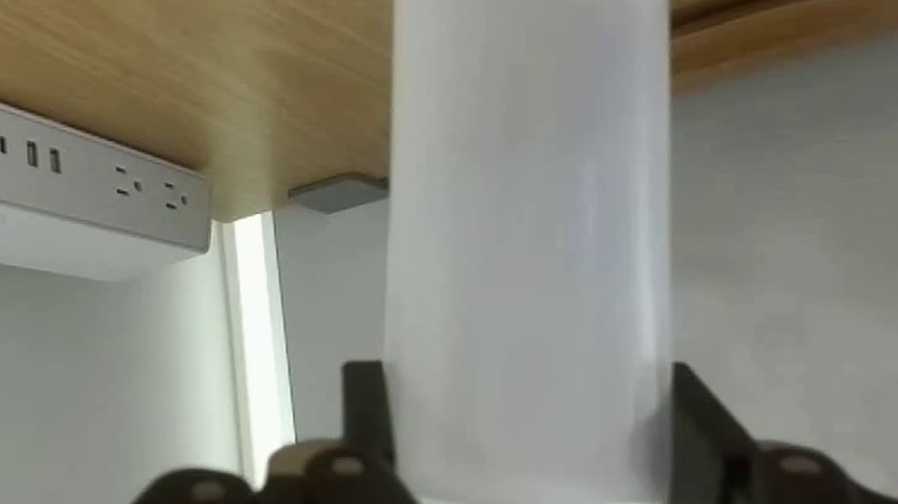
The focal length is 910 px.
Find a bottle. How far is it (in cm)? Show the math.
Pixel: (531, 179)
Endpoints: (389, 237), (669, 237)
Size in pixels = 669 − 389 = 280 px
True size ≈ 4.6 cm
Depth = focal length × true size ÷ size in pixels = 910 × 4.6 ÷ 280 = 14.9 cm
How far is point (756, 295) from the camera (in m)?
0.541
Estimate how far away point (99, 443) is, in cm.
62.0
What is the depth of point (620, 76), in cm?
14.6
